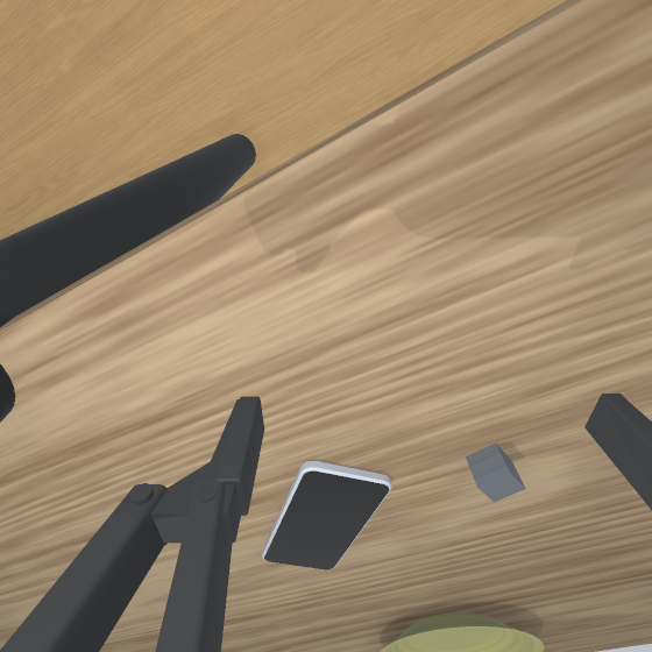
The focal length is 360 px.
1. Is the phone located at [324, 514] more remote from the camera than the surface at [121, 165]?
No
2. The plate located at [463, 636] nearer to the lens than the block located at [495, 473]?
No
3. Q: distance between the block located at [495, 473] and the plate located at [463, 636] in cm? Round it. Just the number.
35
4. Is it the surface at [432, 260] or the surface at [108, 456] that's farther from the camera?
surface at [108, 456]
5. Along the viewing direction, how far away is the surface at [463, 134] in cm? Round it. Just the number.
14
